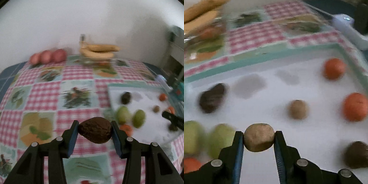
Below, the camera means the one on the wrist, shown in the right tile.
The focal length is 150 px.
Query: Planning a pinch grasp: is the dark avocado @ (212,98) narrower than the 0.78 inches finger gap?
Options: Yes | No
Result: No
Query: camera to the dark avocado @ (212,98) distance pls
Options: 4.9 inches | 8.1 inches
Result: 8.1 inches
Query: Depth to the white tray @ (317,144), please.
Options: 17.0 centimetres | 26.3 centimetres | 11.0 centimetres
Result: 17.0 centimetres
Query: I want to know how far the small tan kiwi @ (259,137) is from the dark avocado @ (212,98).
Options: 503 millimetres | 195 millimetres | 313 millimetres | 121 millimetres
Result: 121 millimetres
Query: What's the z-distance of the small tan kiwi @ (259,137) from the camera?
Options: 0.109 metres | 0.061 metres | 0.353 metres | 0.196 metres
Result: 0.109 metres
